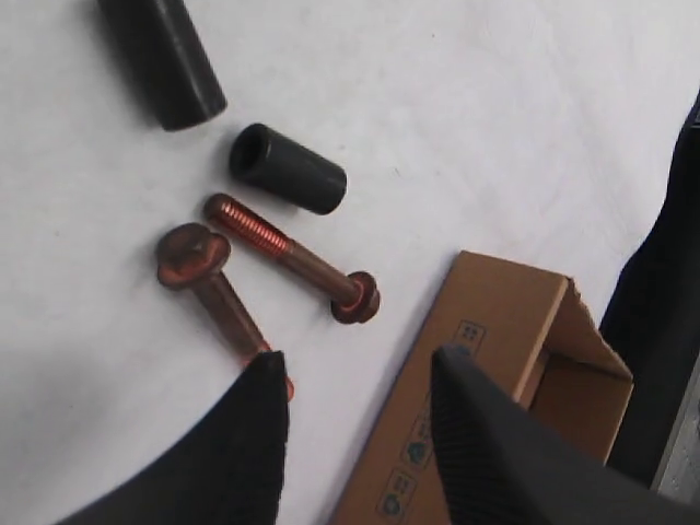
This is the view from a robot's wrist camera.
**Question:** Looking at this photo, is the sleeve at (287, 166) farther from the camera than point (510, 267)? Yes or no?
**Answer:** No

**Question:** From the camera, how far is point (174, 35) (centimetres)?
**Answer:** ~12.6cm

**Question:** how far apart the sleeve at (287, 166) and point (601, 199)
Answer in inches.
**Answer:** ~10.1in

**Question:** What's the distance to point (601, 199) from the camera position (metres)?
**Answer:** ~0.341m

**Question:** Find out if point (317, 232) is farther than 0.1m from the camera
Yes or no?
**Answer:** Yes

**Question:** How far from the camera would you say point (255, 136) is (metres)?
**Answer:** ~0.153m

